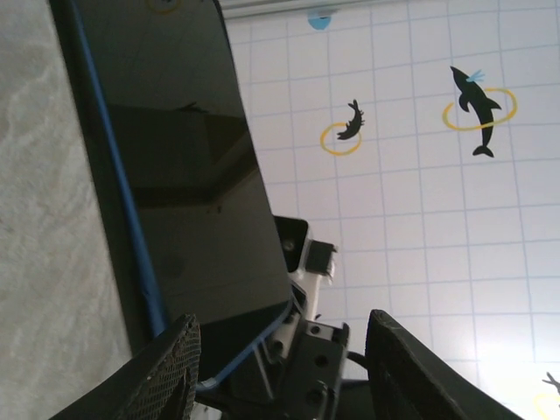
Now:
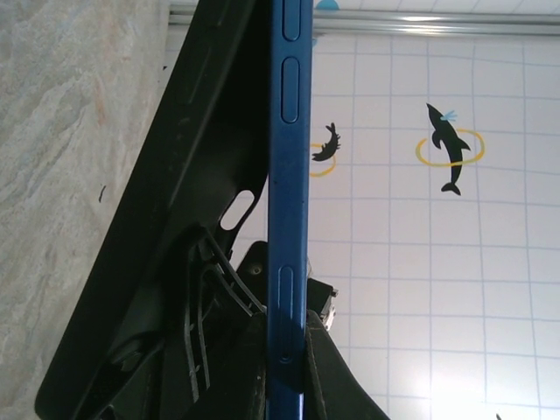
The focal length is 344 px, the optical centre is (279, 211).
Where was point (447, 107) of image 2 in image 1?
[473, 67]
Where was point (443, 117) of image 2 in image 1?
[469, 79]
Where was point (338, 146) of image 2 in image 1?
[362, 122]
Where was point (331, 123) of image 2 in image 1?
[353, 100]
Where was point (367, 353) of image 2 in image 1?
[409, 322]
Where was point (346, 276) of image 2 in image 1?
[382, 249]
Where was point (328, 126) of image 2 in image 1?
[350, 103]
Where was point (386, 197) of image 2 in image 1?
[415, 167]
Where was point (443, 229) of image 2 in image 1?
[477, 194]
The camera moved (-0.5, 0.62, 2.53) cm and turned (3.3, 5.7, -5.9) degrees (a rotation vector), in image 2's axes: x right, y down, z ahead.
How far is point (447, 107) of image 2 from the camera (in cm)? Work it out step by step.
Same point in image 1: (473, 67)
Lens distortion: small
Corrected for the turn = (473, 67) rotated by (-3.3, -5.7, 5.9) degrees = (439, 114)
Parallax in x = 439 - 447 = -8 px, too small to triangulate
Depth by eye ~ 68.3 cm
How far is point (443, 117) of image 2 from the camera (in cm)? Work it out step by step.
Same point in image 1: (469, 79)
Lens distortion: small
Corrected for the turn = (469, 79) rotated by (-3.3, -5.7, 5.9) degrees = (434, 124)
Parallax in x = 434 - 443 = -9 px, too small to triangulate
Depth by eye ~ 68.1 cm
